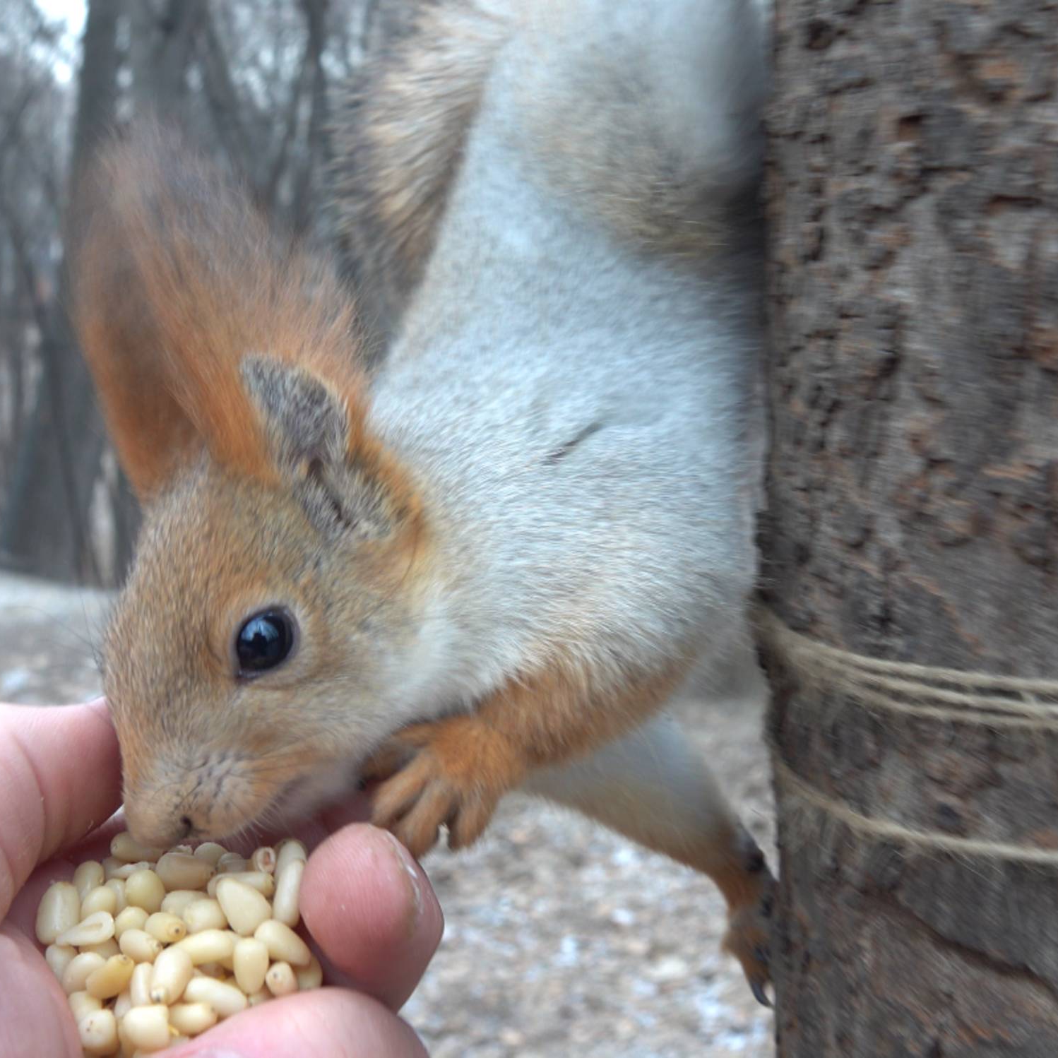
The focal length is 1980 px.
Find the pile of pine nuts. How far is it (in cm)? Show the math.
Position in the image: (174, 942)
Edge pixels: (50, 965), (298, 912)
Span in pixels = sqrt((298 - 50)^2 + (965 - 912)^2) = 254 px
Physical span: about 4.6 cm
Distance from the camera = focal length * physical span / span in pixels = 1980 * 4.6 / 254 = 35.9 cm
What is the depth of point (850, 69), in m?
0.310
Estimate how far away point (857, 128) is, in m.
0.310
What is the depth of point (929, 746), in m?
0.302
